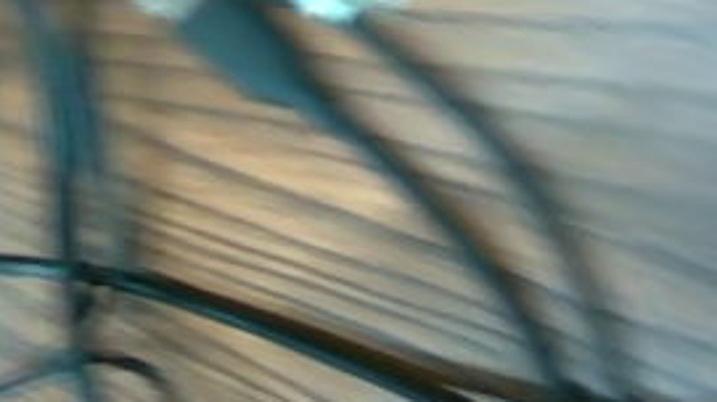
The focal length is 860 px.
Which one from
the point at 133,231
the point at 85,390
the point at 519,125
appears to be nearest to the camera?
the point at 519,125

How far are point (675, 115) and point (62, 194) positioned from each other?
145 mm

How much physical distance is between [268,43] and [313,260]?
4.4 centimetres

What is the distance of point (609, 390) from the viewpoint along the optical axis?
0.15 meters

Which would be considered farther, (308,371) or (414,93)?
(308,371)

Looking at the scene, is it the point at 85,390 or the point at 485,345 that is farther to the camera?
the point at 85,390

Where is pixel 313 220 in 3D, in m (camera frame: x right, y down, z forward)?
(-0.009, 0.004, 0.171)

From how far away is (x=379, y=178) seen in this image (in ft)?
0.53

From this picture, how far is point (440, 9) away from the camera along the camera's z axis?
5.81 inches

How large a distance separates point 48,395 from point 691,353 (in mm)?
168

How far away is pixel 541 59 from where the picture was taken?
0.462 feet

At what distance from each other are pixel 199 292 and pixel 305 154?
0.149 ft

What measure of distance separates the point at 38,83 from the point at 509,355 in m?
0.13

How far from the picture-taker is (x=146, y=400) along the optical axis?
210 mm

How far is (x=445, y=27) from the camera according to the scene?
148 millimetres

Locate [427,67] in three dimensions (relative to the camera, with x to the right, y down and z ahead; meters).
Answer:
(0.012, -0.023, 0.151)

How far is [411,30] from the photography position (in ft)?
0.50

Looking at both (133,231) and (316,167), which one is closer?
(316,167)

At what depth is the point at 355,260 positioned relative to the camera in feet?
0.55

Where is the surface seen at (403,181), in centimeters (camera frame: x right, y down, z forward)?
(0.8, -0.4, 15.9)

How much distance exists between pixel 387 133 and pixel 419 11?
0.90 inches

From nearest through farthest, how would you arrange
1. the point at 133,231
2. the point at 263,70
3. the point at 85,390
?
the point at 263,70
the point at 133,231
the point at 85,390

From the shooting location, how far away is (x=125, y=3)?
18.5cm
